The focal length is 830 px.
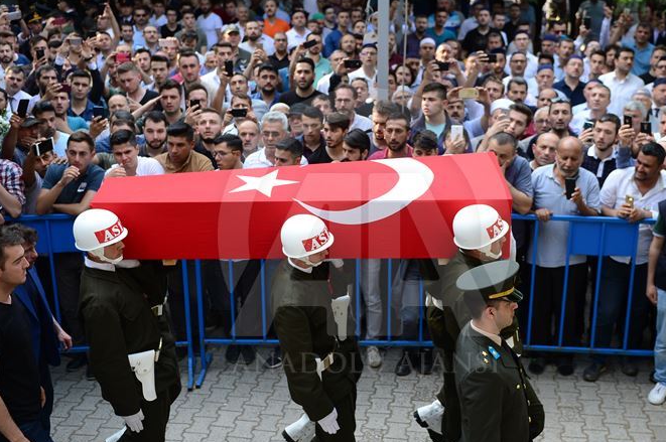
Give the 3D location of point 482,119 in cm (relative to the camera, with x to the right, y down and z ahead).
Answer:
(145, -99, 809)

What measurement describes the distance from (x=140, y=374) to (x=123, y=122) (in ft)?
11.0

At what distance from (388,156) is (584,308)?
192 centimetres

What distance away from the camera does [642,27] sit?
11.1 m

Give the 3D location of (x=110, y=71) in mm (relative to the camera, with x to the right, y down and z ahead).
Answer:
(-2590, -1736, 9868)

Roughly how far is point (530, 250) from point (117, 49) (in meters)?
7.05

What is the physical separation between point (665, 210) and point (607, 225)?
0.45 metres

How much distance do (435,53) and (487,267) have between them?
6659 millimetres

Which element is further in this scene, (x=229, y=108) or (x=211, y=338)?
(x=229, y=108)

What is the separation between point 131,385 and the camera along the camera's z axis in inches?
170

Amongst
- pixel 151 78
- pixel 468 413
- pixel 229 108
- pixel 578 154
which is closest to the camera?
pixel 468 413

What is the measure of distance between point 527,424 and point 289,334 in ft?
4.11

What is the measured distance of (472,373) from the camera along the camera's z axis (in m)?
3.52

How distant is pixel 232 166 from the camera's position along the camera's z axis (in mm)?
6497

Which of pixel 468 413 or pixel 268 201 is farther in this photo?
pixel 268 201

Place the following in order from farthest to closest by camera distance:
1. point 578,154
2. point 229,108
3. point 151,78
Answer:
point 151,78
point 229,108
point 578,154

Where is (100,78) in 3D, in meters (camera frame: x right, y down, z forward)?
(-2.68, -1.65, 9.76)

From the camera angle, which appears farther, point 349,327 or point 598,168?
point 598,168

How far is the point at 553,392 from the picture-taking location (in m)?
5.91

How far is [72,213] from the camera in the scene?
20.0ft

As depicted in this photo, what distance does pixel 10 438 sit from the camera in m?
3.74

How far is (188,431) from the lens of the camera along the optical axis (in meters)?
5.50

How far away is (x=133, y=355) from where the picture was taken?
14.3 ft
